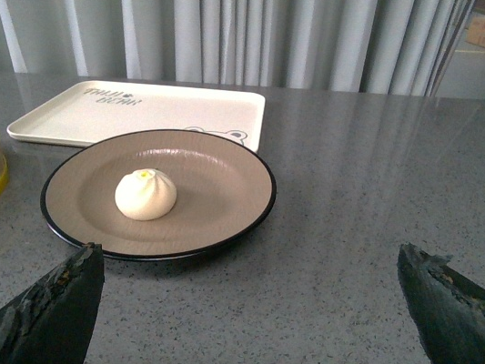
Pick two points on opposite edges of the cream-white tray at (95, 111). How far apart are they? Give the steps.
Real size ≈ 38.2 cm
Opposite edges: (30, 111), (262, 119)
Size in the image = √((262 − 30)² + (119 − 111)²) = 232 px
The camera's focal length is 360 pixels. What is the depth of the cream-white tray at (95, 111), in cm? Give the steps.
Depth = focal length × real size ÷ size in the image = 360 × 38.2 ÷ 232 = 59.3 cm
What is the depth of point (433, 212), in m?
0.392
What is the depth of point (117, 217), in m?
0.339
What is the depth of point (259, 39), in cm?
72.0
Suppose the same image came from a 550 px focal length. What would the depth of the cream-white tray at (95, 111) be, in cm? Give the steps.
Depth = focal length × real size ÷ size in the image = 550 × 38.2 ÷ 232 = 90.6 cm
